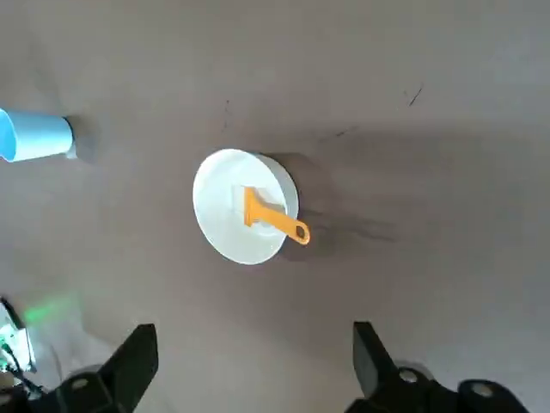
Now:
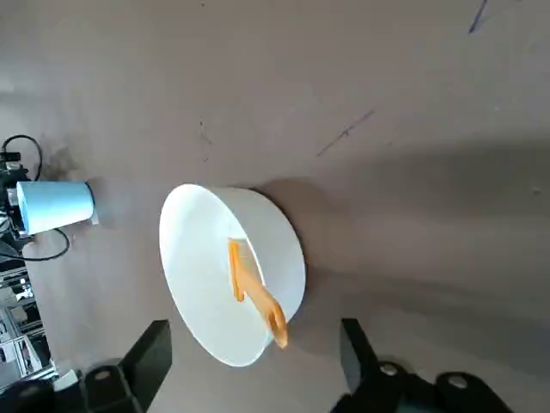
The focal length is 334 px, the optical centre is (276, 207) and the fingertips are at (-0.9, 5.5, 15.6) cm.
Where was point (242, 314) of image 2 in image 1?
[250, 234]
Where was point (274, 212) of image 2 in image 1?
[286, 173]
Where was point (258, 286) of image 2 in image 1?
[280, 215]
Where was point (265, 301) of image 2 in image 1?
[293, 223]
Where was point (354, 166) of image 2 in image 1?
[342, 154]
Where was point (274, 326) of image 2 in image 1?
[299, 236]
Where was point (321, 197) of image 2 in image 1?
[317, 168]
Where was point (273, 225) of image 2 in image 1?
[287, 181]
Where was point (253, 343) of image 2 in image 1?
[261, 252]
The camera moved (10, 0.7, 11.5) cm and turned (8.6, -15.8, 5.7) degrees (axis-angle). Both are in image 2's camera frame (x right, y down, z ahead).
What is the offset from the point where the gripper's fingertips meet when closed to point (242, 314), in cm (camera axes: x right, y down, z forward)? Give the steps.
Match in image 1: (250, 234)
Lens distortion: small
Corrected for the turn = (250, 234) rotated by (-8.6, 15.8, -5.7) degrees = (349, 285)
Parallax in x = 349 − 242 = 107 px
Pixels from centre = 349 − 276 = 73 px
Depth = (focal length × move right − pixels from centre × move ahead) / parallax = (334 × 10 − 73 × 11.5) / 107 = (3340 − 839.5) / 107 = 2500.5 / 107 = 23.4 cm
Right of the camera = (x − centre x) × depth / focal length = (242 − 276) × 23.4 / 334 = -2.4 cm
Down from the camera = (y − centre y) × depth / focal length = (314 − 207) × 23.4 / 334 = 7.5 cm
From the fingertips = (right, down, depth) − fingertips = (-2.4, 7.5, 23.4) − (-0.9, 5.5, 15.6) = (-1.5, 2.0, 7.8) cm
Between the fingers? no
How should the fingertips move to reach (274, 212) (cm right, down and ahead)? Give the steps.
Match in image 1: (286, 173)
Lens distortion: small
Corrected for the turn = (286, 173) rotated by (-8.6, 15.8, -5.7) degrees = (380, 217)
Parallax in x = 380 − 274 = 106 px
Pixels from centre = 380 − 276 = 104 px
Depth = (focal length × move right − pixels from centre × move ahead) / parallax = (334 × 10 − 104 × 11.5) / 106 = (3340 − 1196) / 106 = 2144 / 106 = 20.2 cm
Right of the camera = (x − centre x) × depth / focal length = (274 − 276) × 20.2 / 334 = -0.1 cm
Down from the camera = (y − centre y) × depth / focal length = (212 − 207) × 20.2 / 334 = 0.3 cm
From the fingertips = (right, down, depth) − fingertips = (-0.1, 0.3, 20.2) − (-0.9, 5.5, 15.6) = (0.8, -5.2, 4.6) cm
Between the fingers? no
